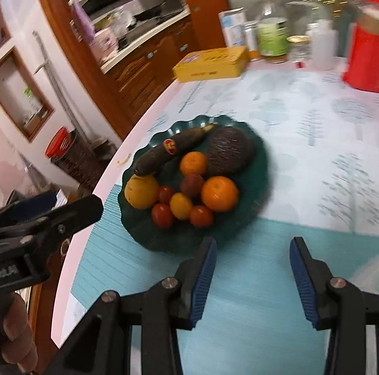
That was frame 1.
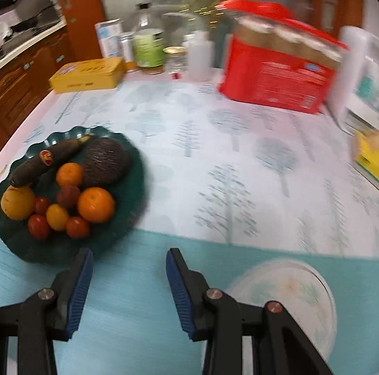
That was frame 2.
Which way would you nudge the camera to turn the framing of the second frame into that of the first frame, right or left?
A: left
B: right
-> A: left
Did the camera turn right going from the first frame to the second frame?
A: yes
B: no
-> A: yes
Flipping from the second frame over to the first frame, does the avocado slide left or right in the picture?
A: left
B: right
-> B: right
